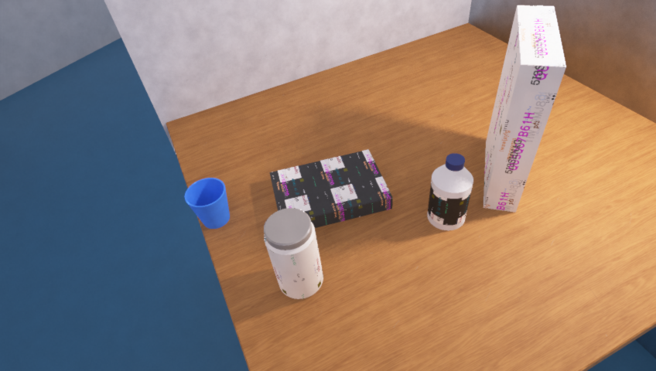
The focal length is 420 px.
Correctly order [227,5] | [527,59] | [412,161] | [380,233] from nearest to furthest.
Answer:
[527,59] < [380,233] < [412,161] < [227,5]

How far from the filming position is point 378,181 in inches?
32.21

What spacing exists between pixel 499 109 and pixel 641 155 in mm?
352

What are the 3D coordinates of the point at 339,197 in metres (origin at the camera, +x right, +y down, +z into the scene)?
(0.022, 0.023, 0.797)

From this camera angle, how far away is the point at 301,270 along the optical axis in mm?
626

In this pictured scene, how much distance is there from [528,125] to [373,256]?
330 mm

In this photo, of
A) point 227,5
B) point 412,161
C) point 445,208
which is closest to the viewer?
point 445,208

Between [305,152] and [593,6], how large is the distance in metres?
0.73

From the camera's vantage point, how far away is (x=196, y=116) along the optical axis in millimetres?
1096

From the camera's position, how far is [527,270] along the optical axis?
686 millimetres

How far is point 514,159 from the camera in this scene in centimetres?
69.1

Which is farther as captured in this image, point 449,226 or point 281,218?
point 449,226

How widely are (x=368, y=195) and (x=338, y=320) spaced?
0.24 m

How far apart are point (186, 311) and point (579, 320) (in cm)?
116.3

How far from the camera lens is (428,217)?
780 millimetres

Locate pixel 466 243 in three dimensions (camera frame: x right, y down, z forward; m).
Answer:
(0.244, 0.103, 0.735)

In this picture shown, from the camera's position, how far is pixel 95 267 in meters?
1.55

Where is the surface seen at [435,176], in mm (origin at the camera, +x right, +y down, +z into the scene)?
(183, -15, 710)

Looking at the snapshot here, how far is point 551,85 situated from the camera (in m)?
0.58

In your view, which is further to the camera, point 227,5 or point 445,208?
point 227,5

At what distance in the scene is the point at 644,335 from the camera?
1.16 meters

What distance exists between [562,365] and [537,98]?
37.9cm
